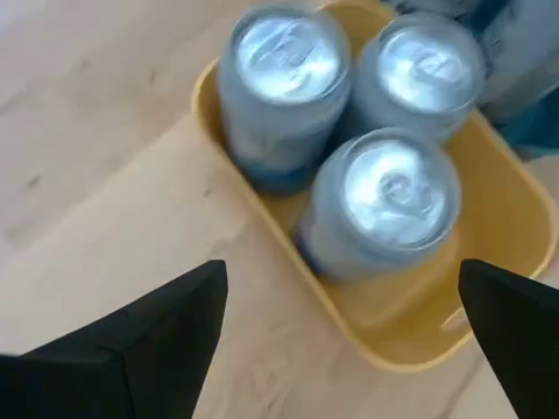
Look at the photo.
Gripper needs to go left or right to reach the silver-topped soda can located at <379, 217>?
right
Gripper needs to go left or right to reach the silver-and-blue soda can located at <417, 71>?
right
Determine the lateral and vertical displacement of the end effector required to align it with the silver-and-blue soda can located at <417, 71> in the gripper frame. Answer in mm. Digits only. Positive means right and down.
(41, -58)
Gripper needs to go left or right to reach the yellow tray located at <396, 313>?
right
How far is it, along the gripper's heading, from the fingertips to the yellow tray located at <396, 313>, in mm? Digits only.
131
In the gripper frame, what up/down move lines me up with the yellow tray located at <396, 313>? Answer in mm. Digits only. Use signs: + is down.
103
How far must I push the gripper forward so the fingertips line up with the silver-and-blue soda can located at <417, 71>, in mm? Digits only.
94
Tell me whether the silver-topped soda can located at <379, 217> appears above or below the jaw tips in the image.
above
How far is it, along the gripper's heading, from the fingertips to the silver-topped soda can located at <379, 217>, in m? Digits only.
0.050
